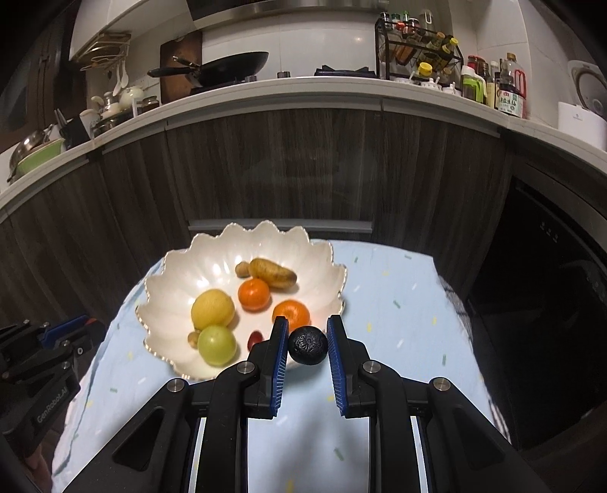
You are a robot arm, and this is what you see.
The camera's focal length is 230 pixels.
**Question:** What's the range from the camera to point (307, 319)? Round it.
**Answer:** 28 centimeters.

**Question:** What's the range from the camera to point (207, 310)? Round it.
**Answer:** 26 centimeters.

**Question:** What's the range from the camera to point (120, 245)? Round it.
**Answer:** 75 centimeters.

**Question:** What's the range from the camera to point (473, 379)? Round it.
**Answer:** 20 centimeters.

